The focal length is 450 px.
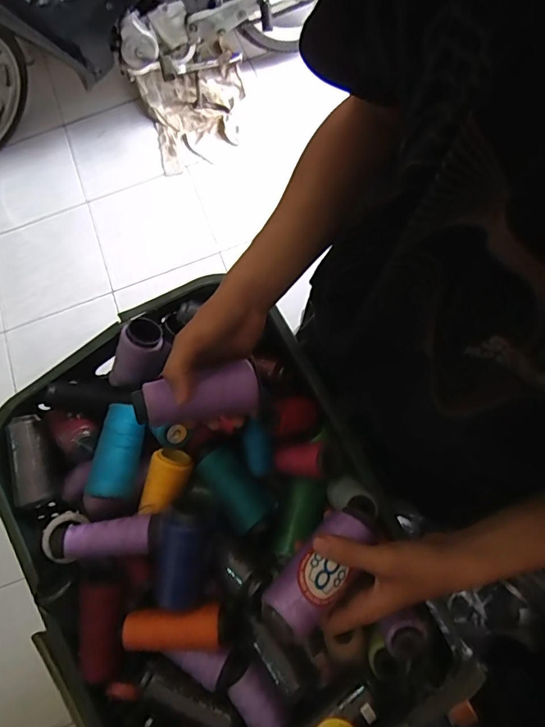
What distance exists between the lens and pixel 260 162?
1.711 meters

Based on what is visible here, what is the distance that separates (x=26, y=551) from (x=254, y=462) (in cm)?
29.6

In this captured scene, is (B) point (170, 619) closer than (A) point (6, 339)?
Yes

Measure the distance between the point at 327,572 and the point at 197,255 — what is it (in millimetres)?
1379

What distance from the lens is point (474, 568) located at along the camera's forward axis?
0.357 metres

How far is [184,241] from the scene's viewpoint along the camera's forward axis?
5.308 feet

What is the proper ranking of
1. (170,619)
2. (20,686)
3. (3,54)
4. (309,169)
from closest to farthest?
1. (309,169)
2. (170,619)
3. (20,686)
4. (3,54)

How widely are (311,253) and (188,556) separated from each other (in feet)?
1.088

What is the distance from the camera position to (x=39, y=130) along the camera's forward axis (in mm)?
1730

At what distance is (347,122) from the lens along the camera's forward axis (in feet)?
1.299

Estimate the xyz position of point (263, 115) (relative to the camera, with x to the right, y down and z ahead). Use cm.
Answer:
(-3.4, -95.9, 172.7)

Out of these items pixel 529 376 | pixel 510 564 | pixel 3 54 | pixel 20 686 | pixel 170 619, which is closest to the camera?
pixel 529 376

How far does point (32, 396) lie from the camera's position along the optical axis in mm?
577

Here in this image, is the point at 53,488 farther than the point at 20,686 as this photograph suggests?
No

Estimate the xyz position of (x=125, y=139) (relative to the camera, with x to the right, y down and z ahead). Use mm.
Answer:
(-563, -855, 1704)

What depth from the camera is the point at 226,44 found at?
179.8 cm

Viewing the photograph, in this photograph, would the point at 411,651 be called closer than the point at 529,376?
No

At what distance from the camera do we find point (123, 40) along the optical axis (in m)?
1.419

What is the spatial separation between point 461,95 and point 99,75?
5.466 feet

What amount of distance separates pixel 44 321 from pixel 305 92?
1305mm

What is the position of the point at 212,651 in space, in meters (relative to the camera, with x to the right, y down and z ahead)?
(-0.064, 0.306, 0.475)

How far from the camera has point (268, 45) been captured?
1.658 meters

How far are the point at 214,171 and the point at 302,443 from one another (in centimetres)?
141.6
